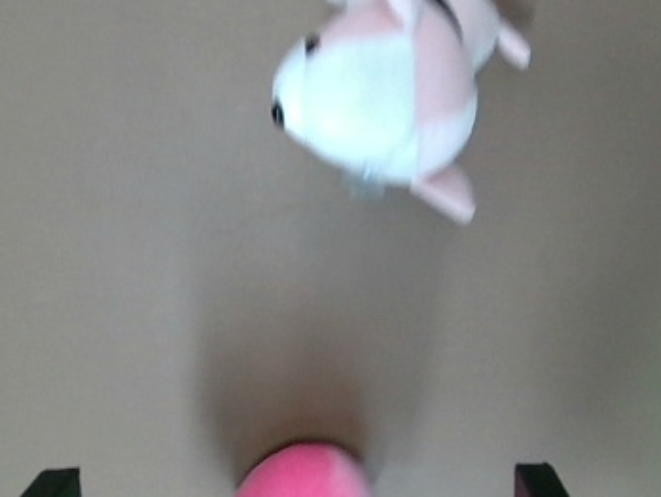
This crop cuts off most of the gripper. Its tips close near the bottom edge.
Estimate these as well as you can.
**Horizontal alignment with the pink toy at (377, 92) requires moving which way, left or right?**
right

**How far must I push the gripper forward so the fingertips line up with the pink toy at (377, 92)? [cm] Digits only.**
23.3

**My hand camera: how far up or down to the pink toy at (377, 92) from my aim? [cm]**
up by 9.5

